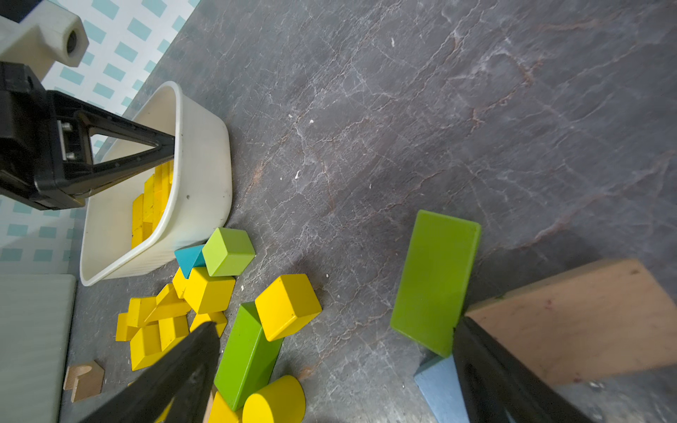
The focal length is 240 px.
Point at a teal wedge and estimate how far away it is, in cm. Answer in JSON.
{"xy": [188, 257], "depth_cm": 23.0}
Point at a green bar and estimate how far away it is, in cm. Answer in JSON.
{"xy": [249, 352], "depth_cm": 16.8}
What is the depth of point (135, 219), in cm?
34.9
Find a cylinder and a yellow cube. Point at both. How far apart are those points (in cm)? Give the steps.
Cylinder: pixel (274, 398), depth: about 15.5 cm
Yellow cube: pixel (288, 306), depth: about 15.5 cm
Offset in the image plane: about 5.7 cm
Depth offset = 15.5 - 15.5 = 0.0 cm
Total distance = sqrt(offset in the image plane^2 + depth offset^2) = sqrt(5.7^2 + 0.0^2) = 5.7 cm
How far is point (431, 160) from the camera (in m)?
0.152
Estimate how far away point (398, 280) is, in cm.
15.0
